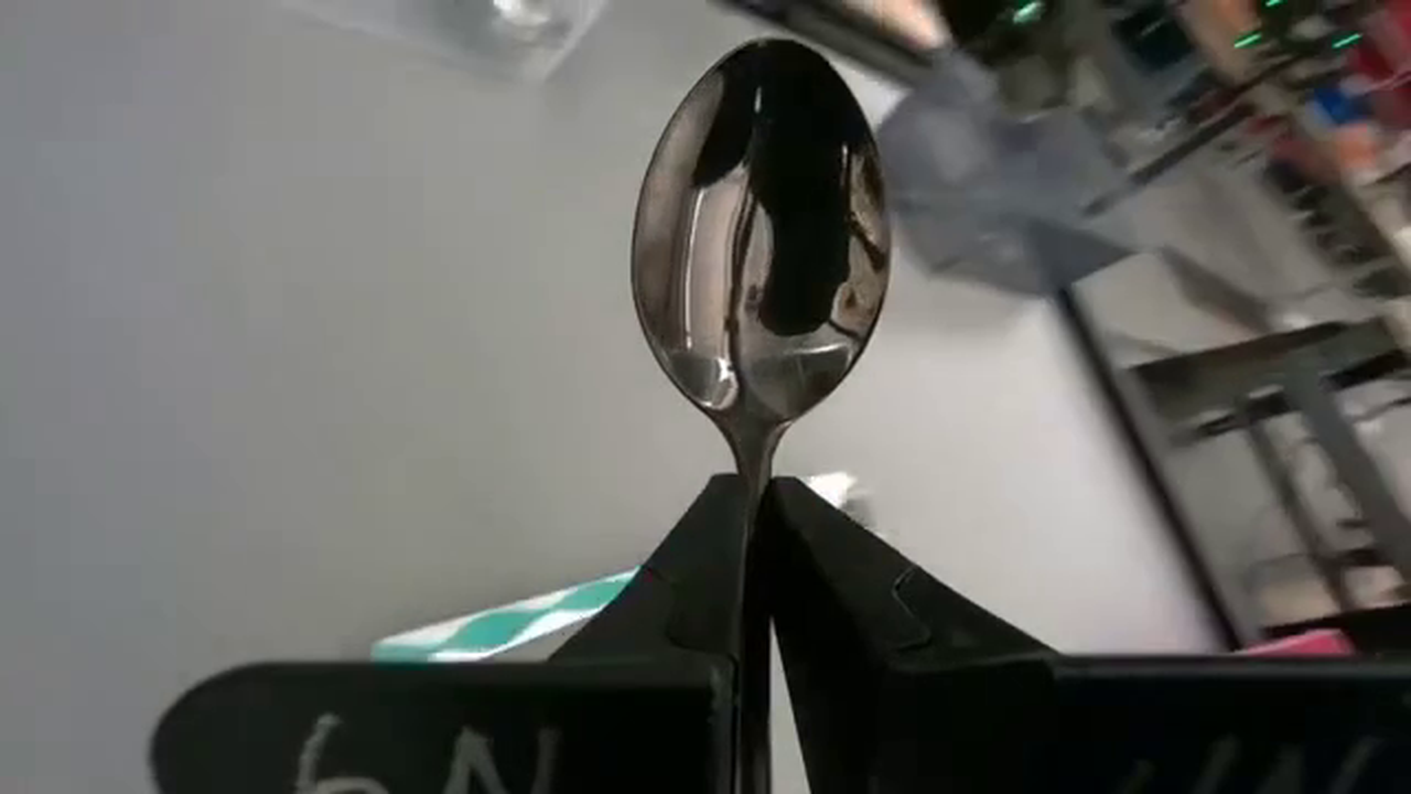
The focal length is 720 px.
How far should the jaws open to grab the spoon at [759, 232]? My estimate is 4.1 cm.
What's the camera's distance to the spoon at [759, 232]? Depth: 10.2 cm.
